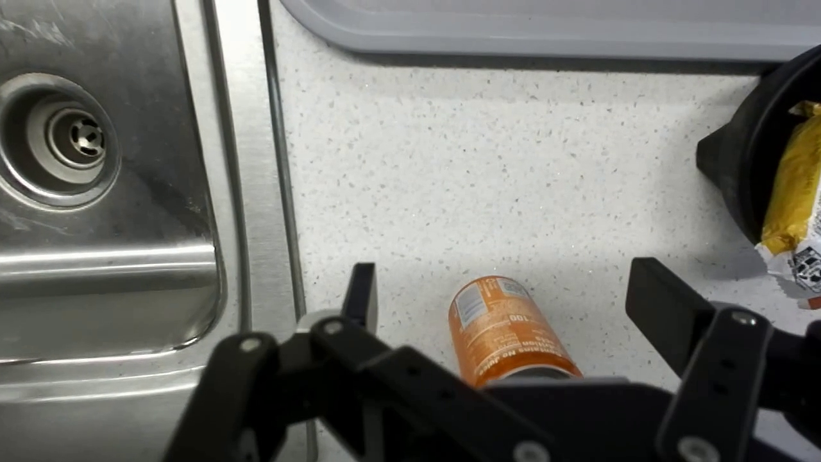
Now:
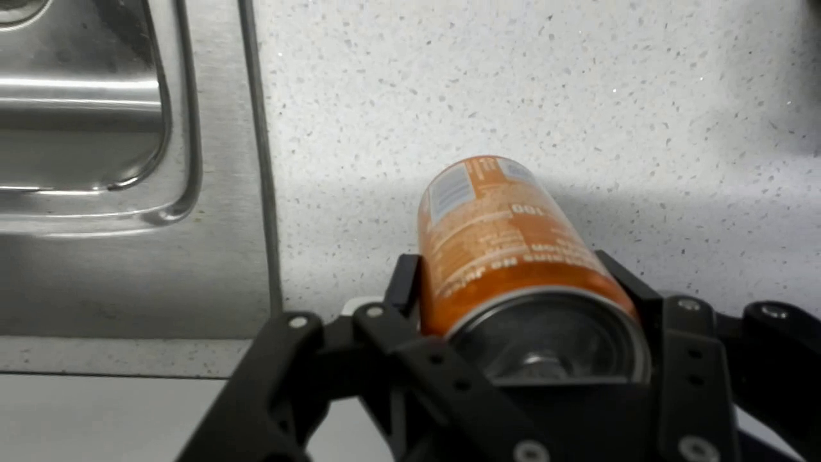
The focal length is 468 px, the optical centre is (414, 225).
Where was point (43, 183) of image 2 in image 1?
[113, 347]
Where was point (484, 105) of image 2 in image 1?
[474, 264]
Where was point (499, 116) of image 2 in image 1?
[486, 271]
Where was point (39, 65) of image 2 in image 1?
[98, 238]
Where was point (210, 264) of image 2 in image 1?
hidden
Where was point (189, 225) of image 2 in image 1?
hidden
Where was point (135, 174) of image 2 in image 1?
[193, 336]
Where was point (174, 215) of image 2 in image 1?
hidden
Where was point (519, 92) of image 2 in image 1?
[500, 252]
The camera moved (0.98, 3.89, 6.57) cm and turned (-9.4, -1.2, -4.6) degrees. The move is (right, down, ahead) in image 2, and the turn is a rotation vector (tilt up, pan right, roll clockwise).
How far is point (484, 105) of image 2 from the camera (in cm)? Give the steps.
In image 1: (474, 264)
Lens distortion: small
Corrected for the turn = (474, 264) rotated by (9.4, 1.2, 4.6) degrees = (484, 192)
Shift in y = 192 - 105 = 87 px
Pixels from centre = 192 - 225 = -33 px
Depth = (focal length * move down - pixels from centre * move ahead) / shift = (468 * 3.89 - (-33) * 6.57) / 87 = (1820.52 - (-216.81)) / 87 = 2037.33 / 87 = 23.4 cm
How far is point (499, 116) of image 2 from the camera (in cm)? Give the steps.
In image 1: (486, 271)
Lens distortion: small
Corrected for the turn = (486, 271) rotated by (9.4, 1.2, 4.6) degrees = (495, 200)
Shift in y = 200 - 116 = 84 px
Pixels from centre = 200 - 225 = -25 px
Depth = (focal length * move down - pixels from centre * move ahead) / shift = (468 * 3.89 - (-25) * 6.57) / 84 = (1820.52 - (-164.25)) / 84 = 1984.77 / 84 = 23.6 cm
